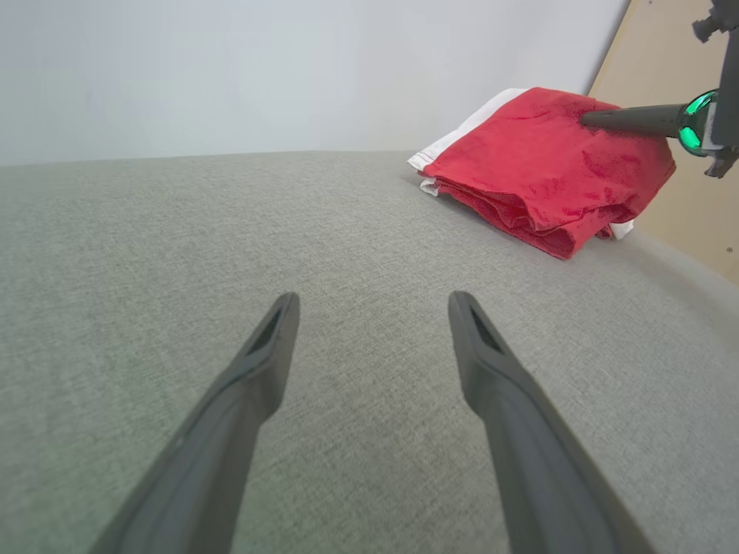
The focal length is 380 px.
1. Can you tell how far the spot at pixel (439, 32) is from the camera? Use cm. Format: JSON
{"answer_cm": 66.5}
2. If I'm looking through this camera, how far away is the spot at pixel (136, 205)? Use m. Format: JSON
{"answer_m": 0.211}
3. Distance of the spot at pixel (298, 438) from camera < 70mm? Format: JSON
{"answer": false}
